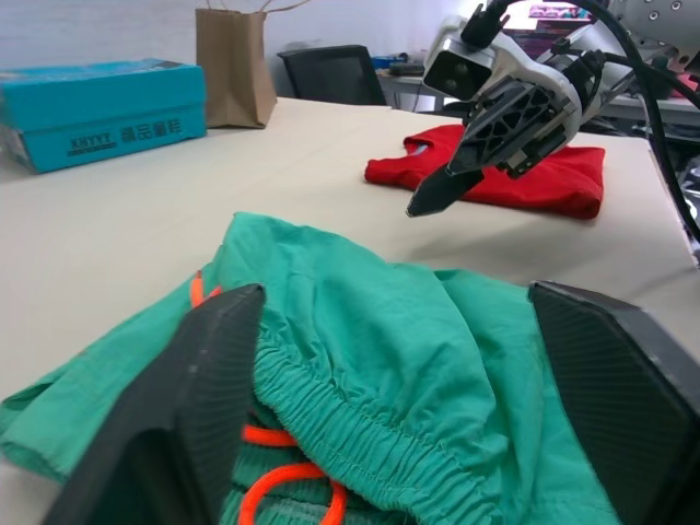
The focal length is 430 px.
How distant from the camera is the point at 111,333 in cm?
20.1

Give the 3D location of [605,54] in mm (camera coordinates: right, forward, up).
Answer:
(156, 259, 126)

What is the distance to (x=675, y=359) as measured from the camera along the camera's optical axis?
0.063m

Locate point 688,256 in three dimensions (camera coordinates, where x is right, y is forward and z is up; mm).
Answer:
(275, 344, 4)

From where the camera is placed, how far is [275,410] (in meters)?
0.153

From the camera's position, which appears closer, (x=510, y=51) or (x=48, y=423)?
(x=48, y=423)

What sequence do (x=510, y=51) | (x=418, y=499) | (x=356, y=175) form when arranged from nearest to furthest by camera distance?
(x=418, y=499)
(x=510, y=51)
(x=356, y=175)

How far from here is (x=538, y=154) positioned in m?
0.278

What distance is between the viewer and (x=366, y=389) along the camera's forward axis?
159mm

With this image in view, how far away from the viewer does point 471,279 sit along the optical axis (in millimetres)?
243

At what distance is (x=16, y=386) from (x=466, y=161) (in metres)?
0.260

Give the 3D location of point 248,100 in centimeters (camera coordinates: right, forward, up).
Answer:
(-15.5, 66.1, 24.8)

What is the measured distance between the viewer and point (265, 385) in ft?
0.517

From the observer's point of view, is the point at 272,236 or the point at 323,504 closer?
the point at 323,504

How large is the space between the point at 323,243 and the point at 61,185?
34.0 cm

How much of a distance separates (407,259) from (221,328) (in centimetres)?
25.3

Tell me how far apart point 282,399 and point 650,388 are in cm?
11.8

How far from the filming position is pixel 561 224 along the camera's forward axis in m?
0.384

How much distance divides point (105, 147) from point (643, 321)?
58.1 centimetres

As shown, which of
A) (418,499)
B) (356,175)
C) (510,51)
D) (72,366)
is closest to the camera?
(418,499)

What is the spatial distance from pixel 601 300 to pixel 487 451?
0.275 ft

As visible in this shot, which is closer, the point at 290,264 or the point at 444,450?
the point at 444,450

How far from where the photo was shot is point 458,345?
0.559 feet
